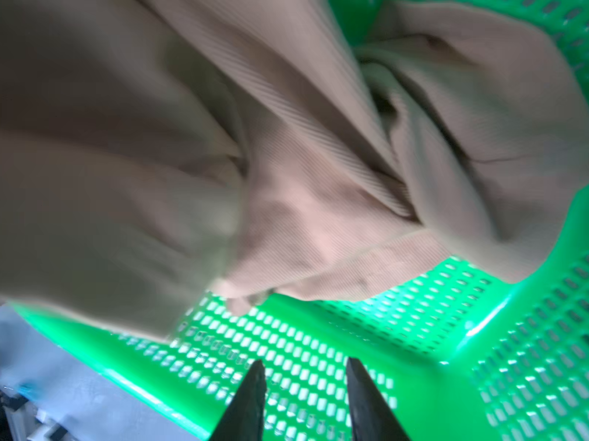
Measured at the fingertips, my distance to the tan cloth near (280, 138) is 3.9 in.
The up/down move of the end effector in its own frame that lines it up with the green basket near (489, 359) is 2.3 in down.
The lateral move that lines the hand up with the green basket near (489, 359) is 4.9 in right.
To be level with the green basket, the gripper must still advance 2.0 in.
